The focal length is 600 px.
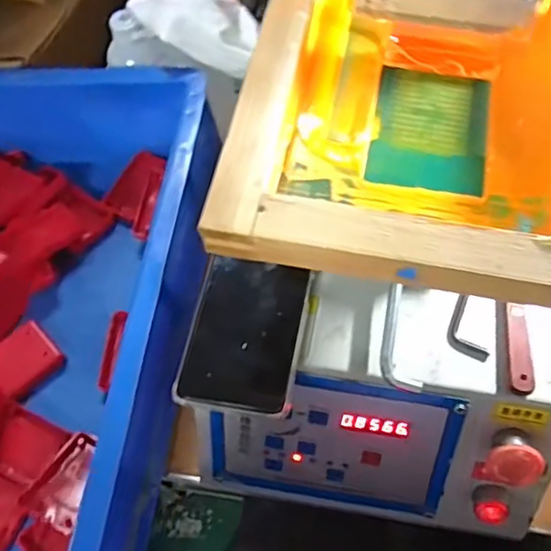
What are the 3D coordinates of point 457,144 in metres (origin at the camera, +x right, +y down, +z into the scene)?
(0.104, -0.074, 0.335)

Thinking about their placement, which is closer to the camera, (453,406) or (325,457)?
(453,406)

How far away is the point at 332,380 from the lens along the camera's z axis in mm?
424

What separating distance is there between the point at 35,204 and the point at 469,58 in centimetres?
50.1

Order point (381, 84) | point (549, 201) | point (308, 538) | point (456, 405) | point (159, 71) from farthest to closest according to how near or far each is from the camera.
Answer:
point (159, 71), point (308, 538), point (456, 405), point (381, 84), point (549, 201)

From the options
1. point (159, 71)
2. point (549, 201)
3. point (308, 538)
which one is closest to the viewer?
point (549, 201)

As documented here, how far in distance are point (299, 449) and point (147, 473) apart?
0.504ft

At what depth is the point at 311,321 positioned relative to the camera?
435 millimetres

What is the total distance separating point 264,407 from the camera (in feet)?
1.309

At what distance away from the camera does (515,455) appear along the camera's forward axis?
1.299 feet

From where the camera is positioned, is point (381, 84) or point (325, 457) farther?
point (325, 457)

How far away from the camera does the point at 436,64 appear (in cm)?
35.8

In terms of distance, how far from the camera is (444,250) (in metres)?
0.282

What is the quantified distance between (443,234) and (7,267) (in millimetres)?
492

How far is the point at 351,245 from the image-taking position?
0.944 ft

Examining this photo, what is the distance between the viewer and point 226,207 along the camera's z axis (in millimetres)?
297

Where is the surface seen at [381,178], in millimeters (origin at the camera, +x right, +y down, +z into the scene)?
(60, -53, 330)

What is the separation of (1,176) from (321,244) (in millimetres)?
536

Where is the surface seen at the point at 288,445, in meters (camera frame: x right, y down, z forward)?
(0.011, 0.133, 0.468)

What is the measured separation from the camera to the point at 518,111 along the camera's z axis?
34.3 cm

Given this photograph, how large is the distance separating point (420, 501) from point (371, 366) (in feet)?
0.447

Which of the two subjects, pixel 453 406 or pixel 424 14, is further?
pixel 453 406

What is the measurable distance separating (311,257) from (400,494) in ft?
0.880
